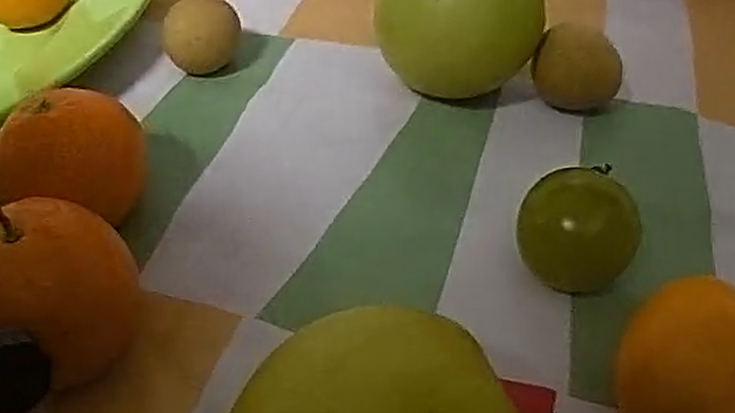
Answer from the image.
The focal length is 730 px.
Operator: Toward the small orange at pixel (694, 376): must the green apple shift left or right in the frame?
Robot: right
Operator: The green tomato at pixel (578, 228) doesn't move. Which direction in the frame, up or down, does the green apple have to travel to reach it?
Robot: down
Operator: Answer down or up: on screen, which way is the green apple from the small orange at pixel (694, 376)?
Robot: up
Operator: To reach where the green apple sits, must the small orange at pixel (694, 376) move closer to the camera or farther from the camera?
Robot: farther
